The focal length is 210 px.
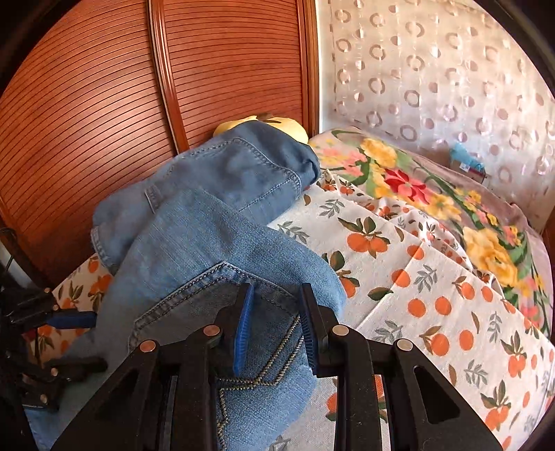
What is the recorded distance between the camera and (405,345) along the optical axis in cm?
6.6

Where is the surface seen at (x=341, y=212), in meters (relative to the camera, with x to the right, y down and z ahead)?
(0.089, -0.033, 0.284)

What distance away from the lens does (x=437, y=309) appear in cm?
17.2

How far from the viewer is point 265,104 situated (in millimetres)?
801

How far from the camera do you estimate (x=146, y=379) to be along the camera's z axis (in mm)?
50

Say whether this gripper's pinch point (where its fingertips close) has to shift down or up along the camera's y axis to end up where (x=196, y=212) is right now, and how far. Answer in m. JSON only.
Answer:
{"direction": "up", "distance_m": 0.059}

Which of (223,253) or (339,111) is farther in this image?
(339,111)

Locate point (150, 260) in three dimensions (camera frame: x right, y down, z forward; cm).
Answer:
(-10.5, 1.9, 16.1)

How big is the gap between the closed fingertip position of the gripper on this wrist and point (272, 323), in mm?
18

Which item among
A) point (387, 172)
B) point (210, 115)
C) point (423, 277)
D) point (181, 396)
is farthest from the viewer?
point (387, 172)

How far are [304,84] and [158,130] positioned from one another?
0.740 m

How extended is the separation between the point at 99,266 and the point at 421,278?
430mm

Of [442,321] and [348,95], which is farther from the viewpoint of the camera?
[348,95]

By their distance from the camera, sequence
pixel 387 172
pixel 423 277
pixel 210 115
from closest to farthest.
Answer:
pixel 423 277, pixel 210 115, pixel 387 172

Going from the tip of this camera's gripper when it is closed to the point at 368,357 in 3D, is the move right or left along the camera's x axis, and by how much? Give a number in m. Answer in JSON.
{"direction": "right", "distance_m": 0.031}

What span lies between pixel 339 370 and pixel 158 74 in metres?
0.769

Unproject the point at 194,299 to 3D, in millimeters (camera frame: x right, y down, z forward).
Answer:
(-60, 46, 148)

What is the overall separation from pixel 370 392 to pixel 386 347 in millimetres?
30

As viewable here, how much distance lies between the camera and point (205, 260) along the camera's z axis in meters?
0.162

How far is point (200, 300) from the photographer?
0.147 meters

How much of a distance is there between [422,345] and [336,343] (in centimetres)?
15.3

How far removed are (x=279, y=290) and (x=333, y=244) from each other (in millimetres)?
123

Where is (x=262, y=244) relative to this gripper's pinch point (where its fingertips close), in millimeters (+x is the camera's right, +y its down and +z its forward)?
(-12, -31, 37)

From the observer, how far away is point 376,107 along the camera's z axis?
1435 millimetres

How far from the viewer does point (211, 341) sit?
0.238 feet

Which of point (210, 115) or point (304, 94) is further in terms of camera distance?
point (304, 94)

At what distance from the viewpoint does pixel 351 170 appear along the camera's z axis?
78.6 cm
